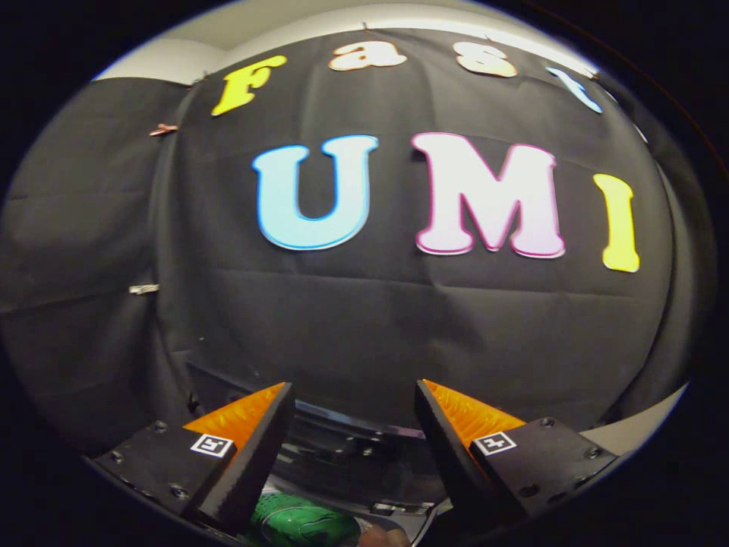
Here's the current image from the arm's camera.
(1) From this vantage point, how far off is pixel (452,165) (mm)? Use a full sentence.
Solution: Pixel (452,165) is at a depth of 483 mm.
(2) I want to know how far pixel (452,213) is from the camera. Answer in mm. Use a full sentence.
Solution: The photo places pixel (452,213) at a depth of 498 mm.
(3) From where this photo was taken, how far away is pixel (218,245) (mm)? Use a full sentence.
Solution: Seen from the camera, pixel (218,245) lies at a depth of 647 mm.
